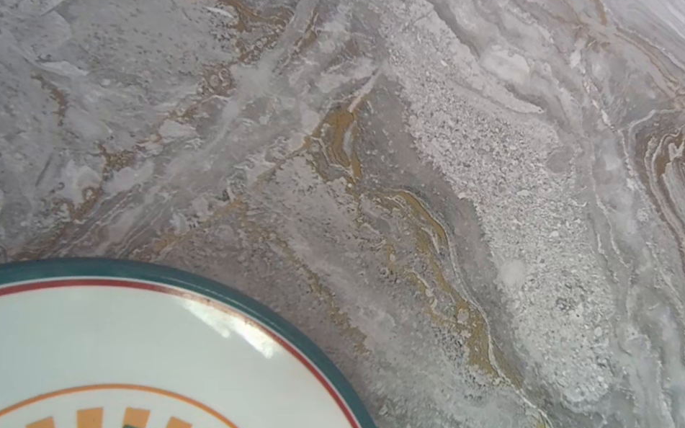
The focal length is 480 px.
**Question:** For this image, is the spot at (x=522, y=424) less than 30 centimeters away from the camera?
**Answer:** Yes.

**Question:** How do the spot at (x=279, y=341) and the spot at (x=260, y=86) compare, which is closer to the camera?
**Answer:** spot at (x=279, y=341)

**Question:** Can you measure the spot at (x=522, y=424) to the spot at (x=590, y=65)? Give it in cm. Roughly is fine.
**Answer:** 16

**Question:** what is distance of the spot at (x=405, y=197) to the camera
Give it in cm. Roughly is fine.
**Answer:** 21

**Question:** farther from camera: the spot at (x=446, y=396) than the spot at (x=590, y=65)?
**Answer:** No.

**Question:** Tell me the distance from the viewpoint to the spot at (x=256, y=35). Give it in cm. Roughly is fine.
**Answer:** 22

